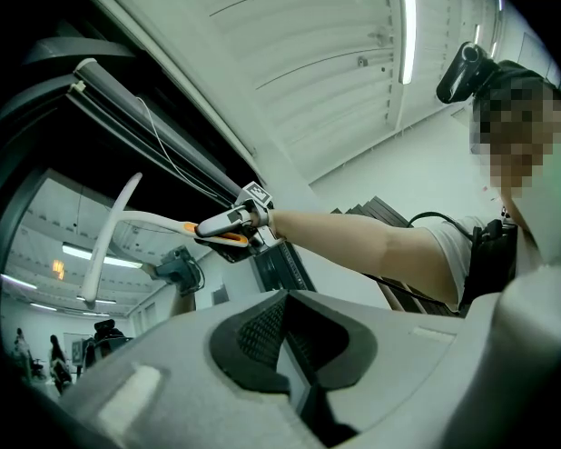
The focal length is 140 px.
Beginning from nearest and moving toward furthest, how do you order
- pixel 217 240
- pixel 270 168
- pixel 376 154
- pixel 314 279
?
pixel 217 240 < pixel 314 279 < pixel 270 168 < pixel 376 154

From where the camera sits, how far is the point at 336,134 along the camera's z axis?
1546 mm

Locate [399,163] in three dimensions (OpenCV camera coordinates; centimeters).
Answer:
(182.5, -95.1, 158.2)

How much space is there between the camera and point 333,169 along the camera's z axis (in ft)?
6.504

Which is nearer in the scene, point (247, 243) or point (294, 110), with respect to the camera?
point (247, 243)

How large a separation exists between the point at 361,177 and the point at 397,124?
1147 mm

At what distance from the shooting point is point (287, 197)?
77.1 cm

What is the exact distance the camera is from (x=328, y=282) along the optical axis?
1.799 feet

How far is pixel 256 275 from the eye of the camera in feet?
2.087

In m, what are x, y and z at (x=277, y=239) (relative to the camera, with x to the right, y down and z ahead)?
(-0.007, 0.033, 0.298)

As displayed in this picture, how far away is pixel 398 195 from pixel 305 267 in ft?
6.087

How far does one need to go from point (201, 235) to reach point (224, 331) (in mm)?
174

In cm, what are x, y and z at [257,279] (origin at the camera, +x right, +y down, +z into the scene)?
(-11.2, 26.4, 62.7)

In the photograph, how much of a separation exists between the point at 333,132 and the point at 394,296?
185.7cm

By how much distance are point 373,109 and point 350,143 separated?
0.604 m

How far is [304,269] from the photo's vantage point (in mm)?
595

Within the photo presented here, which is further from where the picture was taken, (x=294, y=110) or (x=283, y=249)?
(x=294, y=110)

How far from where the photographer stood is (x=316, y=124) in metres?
1.344

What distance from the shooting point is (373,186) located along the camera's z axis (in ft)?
5.514

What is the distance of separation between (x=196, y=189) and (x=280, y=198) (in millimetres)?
537

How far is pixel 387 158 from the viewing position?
5.540 feet

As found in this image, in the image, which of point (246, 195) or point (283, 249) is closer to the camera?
point (246, 195)

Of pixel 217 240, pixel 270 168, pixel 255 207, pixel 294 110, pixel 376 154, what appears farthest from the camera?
pixel 376 154
